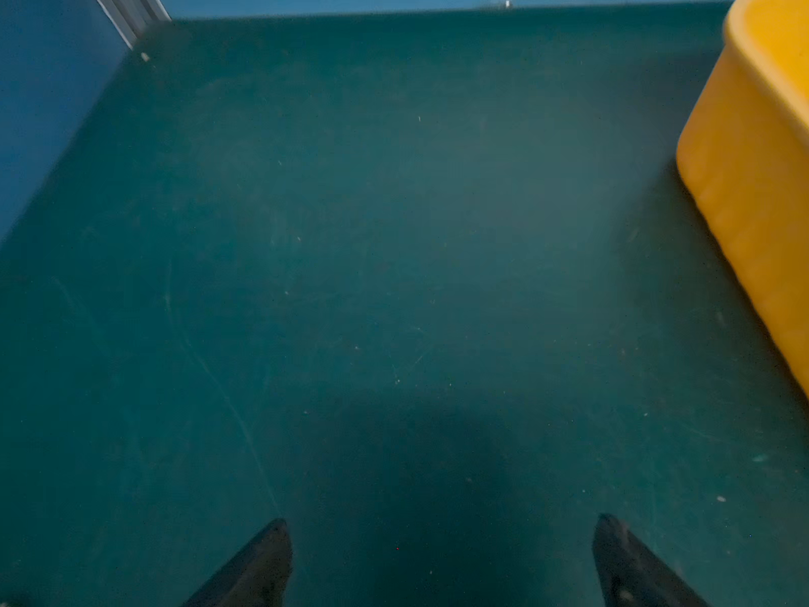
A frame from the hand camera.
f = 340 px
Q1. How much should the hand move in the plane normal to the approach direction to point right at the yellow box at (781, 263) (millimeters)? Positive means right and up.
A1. (+144, +43)

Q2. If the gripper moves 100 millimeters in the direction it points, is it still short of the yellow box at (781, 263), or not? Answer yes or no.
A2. no

